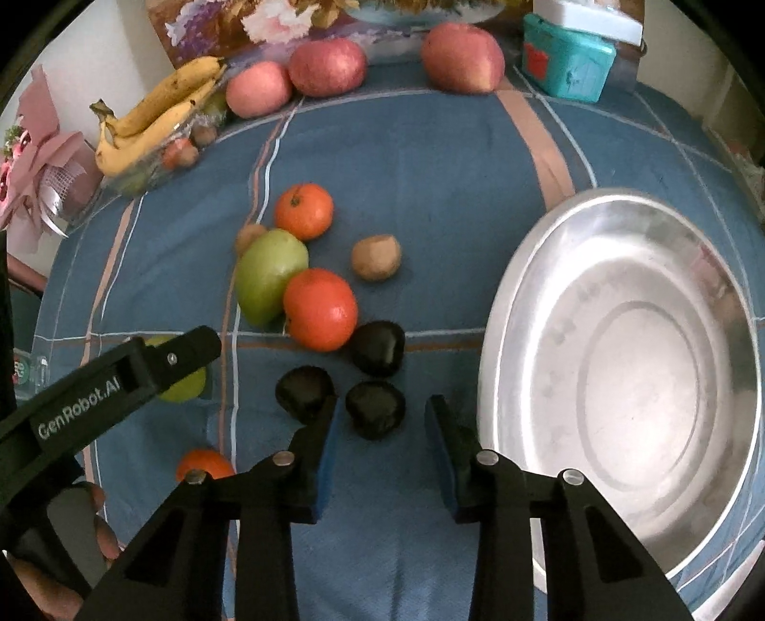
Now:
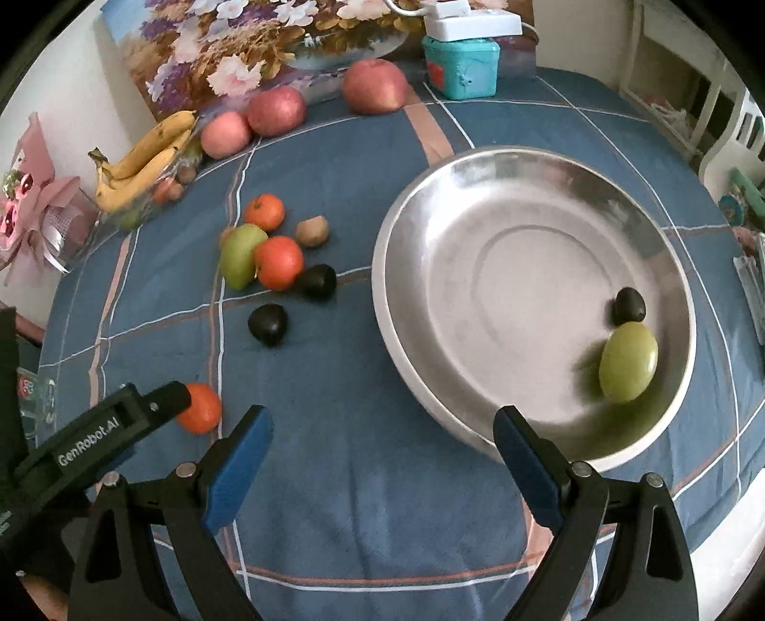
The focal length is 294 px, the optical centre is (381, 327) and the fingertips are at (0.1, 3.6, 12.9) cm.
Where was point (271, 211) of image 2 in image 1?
[315, 213]
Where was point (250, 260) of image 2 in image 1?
[281, 295]
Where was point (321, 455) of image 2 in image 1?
[364, 560]
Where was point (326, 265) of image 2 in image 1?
[392, 323]
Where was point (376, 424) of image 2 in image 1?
[434, 541]
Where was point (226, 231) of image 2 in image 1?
[247, 230]
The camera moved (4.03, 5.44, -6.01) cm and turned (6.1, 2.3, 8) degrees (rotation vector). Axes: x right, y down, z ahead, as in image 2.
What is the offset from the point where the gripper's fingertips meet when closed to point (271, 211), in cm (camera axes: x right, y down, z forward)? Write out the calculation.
Same point in image 1: (315, 213)
Lens distortion: too large to triangulate
Estimated depth ≈ 21.7 cm
Right of the camera ≈ -9.0 cm
Down from the camera ≈ -9.6 cm
Offset = (right, down, depth) − fingertips = (-9.0, -9.6, 21.7) − (0.1, 3.6, 12.9) = (-9.1, -13.2, 8.8) cm
Would the fingertips close on that exact spot? no
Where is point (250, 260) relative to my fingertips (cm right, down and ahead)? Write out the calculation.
Same point in image 1: (281, 295)
Lens distortion: too large to triangulate
Estimated depth ≈ 19.8 cm
Right of the camera ≈ -9.7 cm
Down from the camera ≈ -5.0 cm
Offset = (right, down, depth) − fingertips = (-9.7, -5.0, 19.8) − (0.1, 3.6, 12.9) = (-9.8, -8.6, 6.9) cm
Would the fingertips close on that exact spot? no
